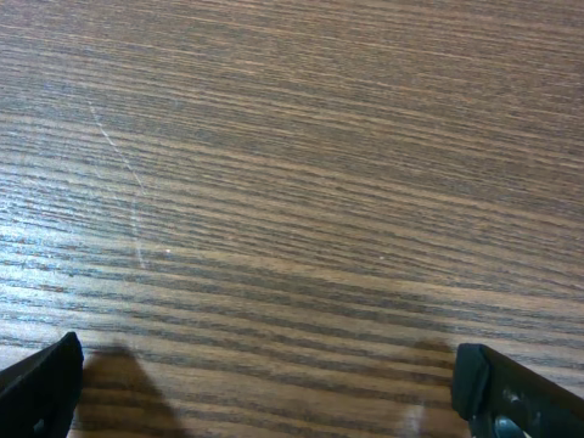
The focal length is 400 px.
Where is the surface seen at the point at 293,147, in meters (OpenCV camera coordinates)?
(0.000, -0.021, 0.117)

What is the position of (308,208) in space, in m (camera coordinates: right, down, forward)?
(0.005, -0.003, 0.112)

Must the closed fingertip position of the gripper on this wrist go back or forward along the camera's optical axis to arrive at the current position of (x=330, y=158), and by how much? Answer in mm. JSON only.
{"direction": "forward", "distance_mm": 22}

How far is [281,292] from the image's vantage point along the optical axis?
0.10 m

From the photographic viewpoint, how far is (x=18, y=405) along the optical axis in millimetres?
70

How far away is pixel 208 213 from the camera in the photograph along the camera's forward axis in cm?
11.0

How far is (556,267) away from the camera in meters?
0.11

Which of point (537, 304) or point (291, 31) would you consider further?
point (291, 31)

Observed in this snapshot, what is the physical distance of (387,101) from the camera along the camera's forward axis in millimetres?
124

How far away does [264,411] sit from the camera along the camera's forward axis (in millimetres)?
96

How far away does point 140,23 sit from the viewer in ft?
0.42

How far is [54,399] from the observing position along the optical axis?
81mm

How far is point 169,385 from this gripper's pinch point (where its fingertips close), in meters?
0.03

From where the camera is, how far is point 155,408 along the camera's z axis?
0.10 m

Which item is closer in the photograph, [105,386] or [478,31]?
[105,386]

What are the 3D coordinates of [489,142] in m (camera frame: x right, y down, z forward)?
(0.059, -0.023, 0.121)

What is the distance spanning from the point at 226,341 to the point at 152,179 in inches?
1.98

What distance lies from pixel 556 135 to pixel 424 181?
4.5 centimetres

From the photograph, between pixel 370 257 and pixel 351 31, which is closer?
pixel 370 257

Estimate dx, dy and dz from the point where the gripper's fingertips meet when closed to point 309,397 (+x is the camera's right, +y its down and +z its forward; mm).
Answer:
(9, 9, 3)

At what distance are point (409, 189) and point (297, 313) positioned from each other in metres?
0.05

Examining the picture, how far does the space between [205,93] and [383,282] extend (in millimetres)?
78

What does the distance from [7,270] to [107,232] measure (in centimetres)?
2.8

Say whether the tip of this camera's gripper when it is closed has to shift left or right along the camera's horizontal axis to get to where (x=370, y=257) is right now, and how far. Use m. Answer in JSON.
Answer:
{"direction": "right", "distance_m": 0.026}

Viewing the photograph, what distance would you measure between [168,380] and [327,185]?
0.07 meters
